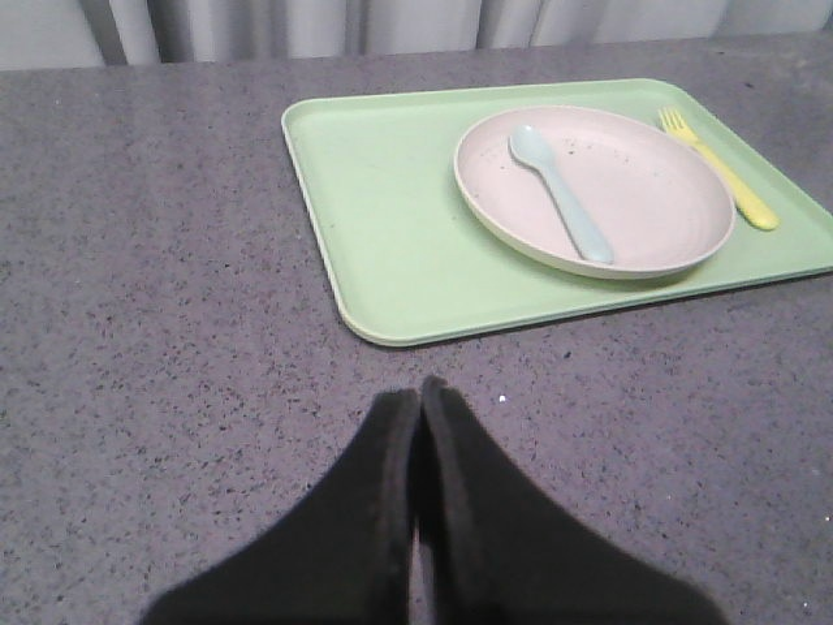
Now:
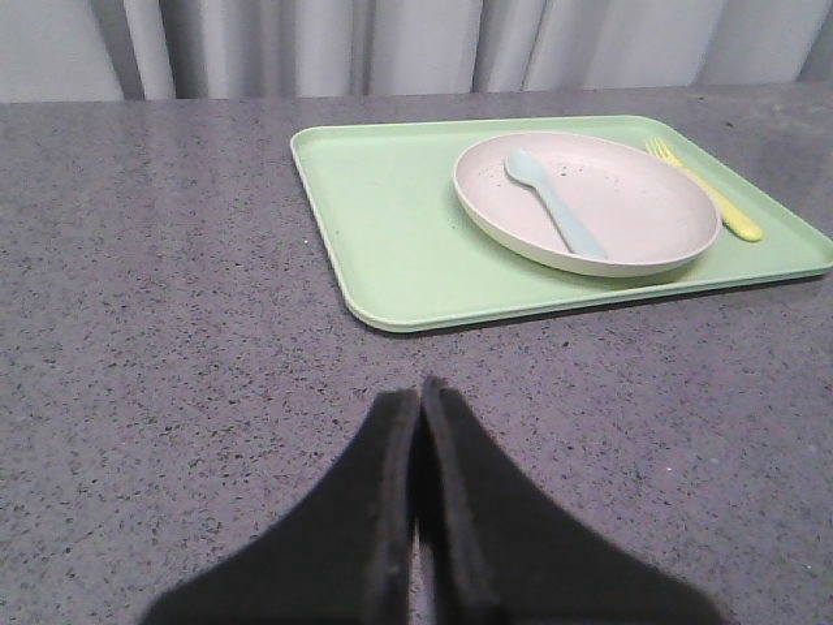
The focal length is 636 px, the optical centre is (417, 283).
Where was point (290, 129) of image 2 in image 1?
[282, 98]
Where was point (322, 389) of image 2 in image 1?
[315, 412]
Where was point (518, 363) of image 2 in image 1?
[518, 378]
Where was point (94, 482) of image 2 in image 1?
[84, 522]
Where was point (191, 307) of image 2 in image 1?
[180, 318]
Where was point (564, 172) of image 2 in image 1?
[572, 150]
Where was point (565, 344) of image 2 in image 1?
[567, 355]
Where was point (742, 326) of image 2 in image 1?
[751, 330]
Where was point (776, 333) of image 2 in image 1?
[785, 339]
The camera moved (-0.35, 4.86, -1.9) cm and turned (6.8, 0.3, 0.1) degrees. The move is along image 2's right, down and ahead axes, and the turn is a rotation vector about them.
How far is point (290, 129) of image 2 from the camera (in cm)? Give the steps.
Same point in image 1: (282, 98)
Lens distortion: small
With the camera's turn undone = (282, 98) rotated by (-6.8, -0.3, -0.1) degrees = (282, 178)
Parallax in y = 178 − 129 = 49 px
Pixels from centre = 178 − 283 = -105 px
Depth = (focal length × move down − pixels from centre × move ahead) / parallax = (636 × 4.86 − (-105) × (-1.9)) / 49 = (3090.96 − 199.5) / 49 = 2891.46 / 49 = 59.0 cm
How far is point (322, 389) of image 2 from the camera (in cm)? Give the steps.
Same point in image 1: (315, 412)
Lens distortion: small
With the camera's turn undone = (315, 412) rotated by (-6.8, -0.3, -0.1) degrees = (309, 493)
Parallax in y = 493 − 389 = 104 px
Pixels from centre = 493 − 283 = 210 px
Depth = (focal length × move down − pixels from centre × move ahead) / parallax = (636 × 4.86 − 210 × (-1.9)) / 104 = (3090.96 − (-399)) / 104 = 3489.96 / 104 = 33.6 cm
